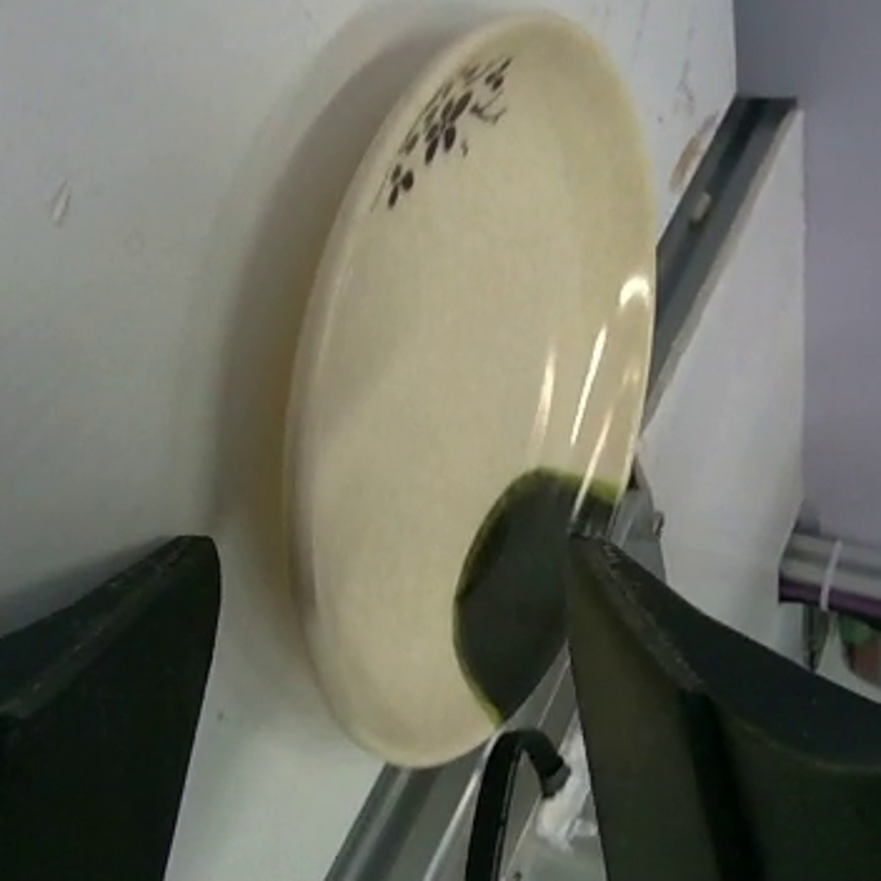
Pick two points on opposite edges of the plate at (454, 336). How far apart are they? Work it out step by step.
True size ≈ 14.2 cm
Edge pixels: (363, 746), (574, 25)
Size in the image = √((574 - 363)² + (746 - 25)²) = 751 px
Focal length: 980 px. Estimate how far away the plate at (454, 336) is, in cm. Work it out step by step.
Distance from the camera = focal length · true size / size in the image = 980 · 14.2 / 751 = 18.5 cm
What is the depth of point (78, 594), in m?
0.13
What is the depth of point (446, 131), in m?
0.18
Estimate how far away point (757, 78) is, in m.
0.39
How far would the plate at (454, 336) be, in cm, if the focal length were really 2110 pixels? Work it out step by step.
Distance from the camera = focal length · true size / size in the image = 2110 · 14.2 / 751 = 39.9 cm
